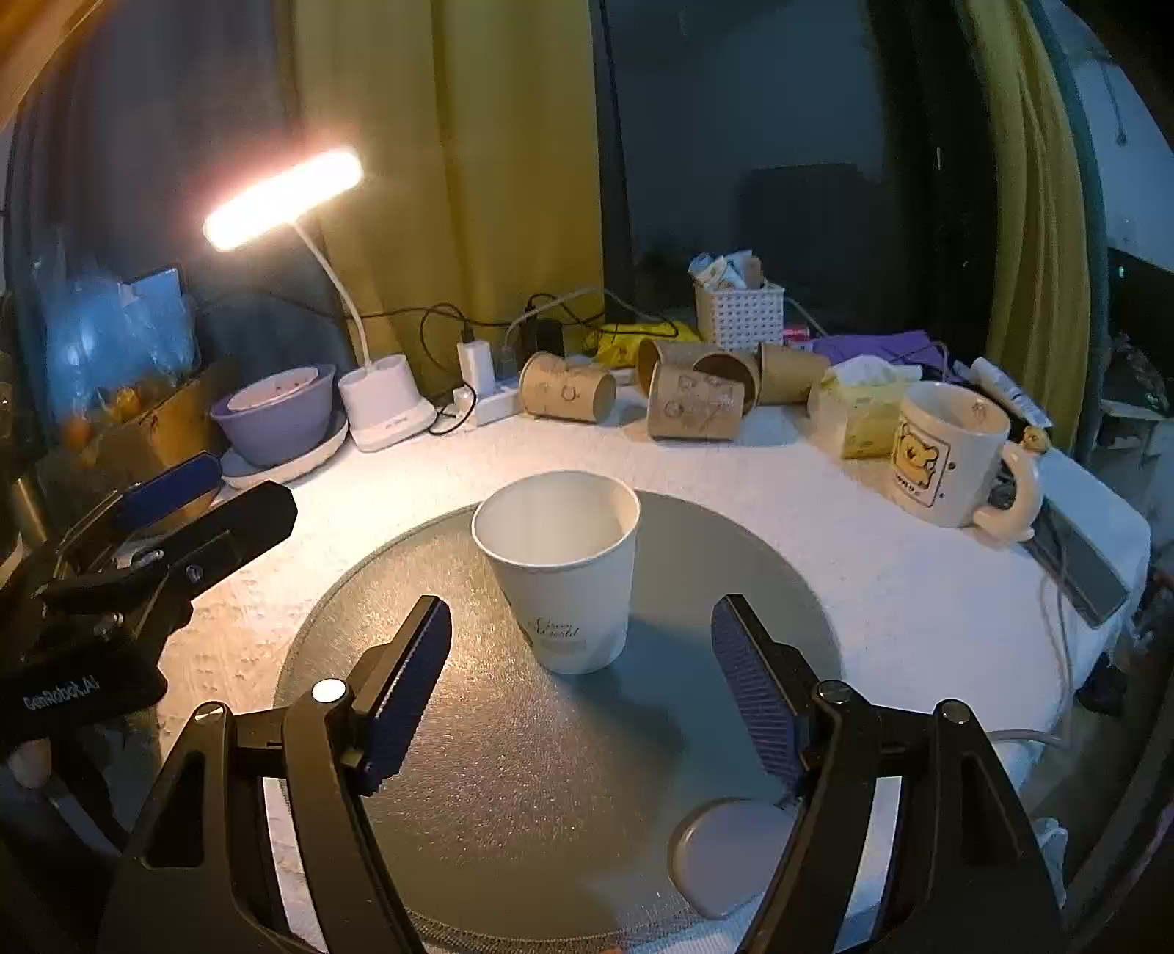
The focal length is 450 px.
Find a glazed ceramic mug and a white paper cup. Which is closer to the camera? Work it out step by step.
Glazed ceramic mug: pixel (946, 454), depth: about 23.9 cm
White paper cup: pixel (562, 569), depth: about 16.3 cm
Comparison: 16.3 < 23.9
Closer: white paper cup
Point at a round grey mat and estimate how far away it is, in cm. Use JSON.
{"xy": [513, 792], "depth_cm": 15.8}
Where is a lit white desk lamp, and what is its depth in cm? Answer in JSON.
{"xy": [283, 197], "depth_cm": 26.8}
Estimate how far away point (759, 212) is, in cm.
68.7
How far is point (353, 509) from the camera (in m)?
0.368
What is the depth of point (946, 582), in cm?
21.9
